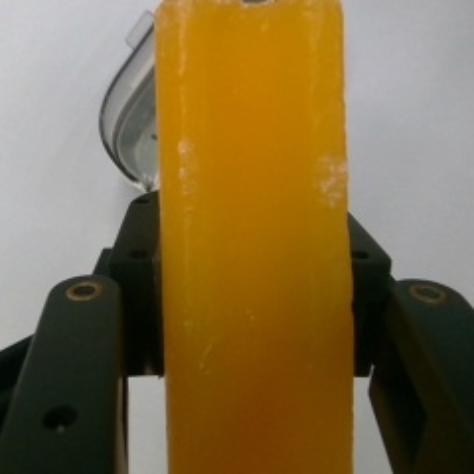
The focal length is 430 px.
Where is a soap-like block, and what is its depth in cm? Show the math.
Location: (251, 115)
Edge pixels: (162, 239), (346, 233)
Apparent size = √((346 - 162)² + (239 - 233)²) = 184 px
Actual size ≈ 3.3 cm
Depth = focal length × actual size / apparent size = 430 × 3.3 / 184 = 7.7 cm
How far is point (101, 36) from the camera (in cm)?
28.8
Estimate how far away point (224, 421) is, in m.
0.076
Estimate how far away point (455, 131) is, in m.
0.247
